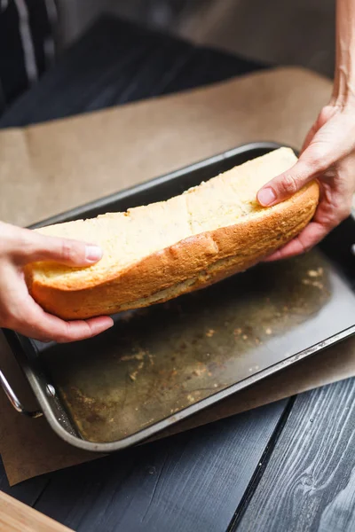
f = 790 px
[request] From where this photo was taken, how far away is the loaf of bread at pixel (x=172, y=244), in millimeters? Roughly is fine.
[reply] 680 mm
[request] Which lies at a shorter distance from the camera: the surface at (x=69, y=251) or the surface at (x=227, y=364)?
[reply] the surface at (x=69, y=251)
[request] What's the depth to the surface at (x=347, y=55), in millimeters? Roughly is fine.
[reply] 789 mm
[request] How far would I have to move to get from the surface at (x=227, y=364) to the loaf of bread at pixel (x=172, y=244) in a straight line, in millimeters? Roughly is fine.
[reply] 134 mm
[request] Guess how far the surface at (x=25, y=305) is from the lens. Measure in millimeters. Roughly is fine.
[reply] 641 mm
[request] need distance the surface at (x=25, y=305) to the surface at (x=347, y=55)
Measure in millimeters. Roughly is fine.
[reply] 408 mm
